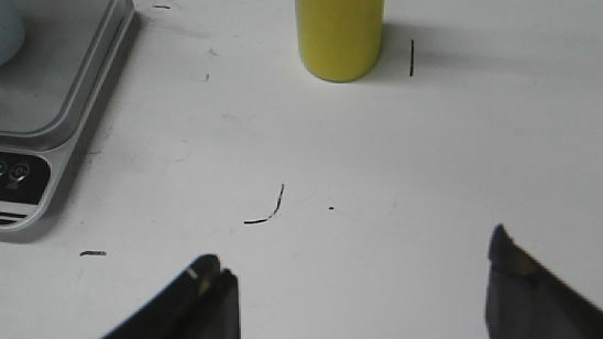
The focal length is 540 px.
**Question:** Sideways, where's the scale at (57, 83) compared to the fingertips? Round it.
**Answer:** 0.19 meters left

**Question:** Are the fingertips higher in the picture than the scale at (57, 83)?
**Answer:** no

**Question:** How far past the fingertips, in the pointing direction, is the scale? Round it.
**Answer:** about 0.25 meters

